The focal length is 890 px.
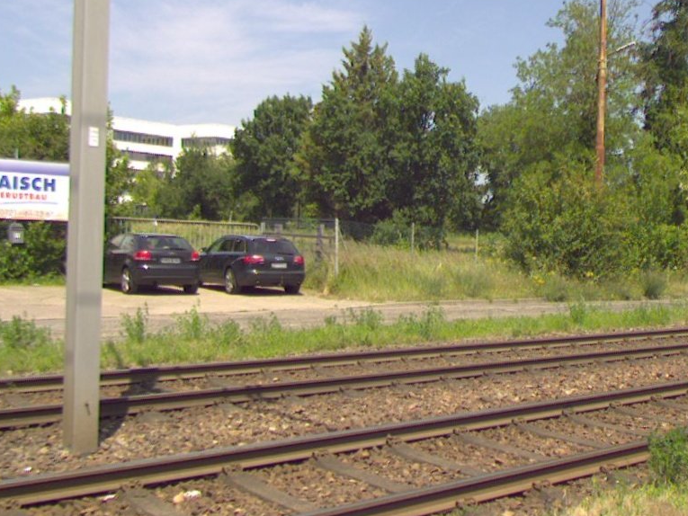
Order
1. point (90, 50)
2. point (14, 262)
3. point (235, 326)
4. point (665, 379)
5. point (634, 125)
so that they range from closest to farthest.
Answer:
point (90, 50) → point (665, 379) → point (235, 326) → point (14, 262) → point (634, 125)

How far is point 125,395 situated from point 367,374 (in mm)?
2641

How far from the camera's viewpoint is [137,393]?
28.8 feet

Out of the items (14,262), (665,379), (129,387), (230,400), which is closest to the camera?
(230,400)

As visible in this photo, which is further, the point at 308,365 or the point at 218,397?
the point at 308,365

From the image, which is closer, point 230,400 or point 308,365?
point 230,400

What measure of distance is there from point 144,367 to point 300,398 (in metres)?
1.98

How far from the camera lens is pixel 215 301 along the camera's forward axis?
66.8 ft

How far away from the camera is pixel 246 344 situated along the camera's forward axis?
1169 cm

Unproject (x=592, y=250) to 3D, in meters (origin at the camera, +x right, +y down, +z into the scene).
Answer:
(7.78, -0.22, 27.43)

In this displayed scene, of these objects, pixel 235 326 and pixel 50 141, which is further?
pixel 50 141

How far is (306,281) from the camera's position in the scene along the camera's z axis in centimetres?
2429

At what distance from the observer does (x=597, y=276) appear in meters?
27.7

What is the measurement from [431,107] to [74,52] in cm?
5996

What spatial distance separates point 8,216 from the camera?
23647mm

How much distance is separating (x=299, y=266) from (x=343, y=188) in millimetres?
45681

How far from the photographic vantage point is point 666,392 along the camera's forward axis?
928cm

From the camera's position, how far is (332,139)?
68929 millimetres

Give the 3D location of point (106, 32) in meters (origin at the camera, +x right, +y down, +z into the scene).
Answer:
(-1.67, -1.54, 6.46)

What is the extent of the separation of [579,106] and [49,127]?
25.2 metres

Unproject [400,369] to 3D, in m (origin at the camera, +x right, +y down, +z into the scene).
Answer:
(0.62, 1.16, 9.63)

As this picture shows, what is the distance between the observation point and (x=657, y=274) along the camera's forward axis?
28.0 m

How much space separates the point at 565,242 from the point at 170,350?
19.0 m
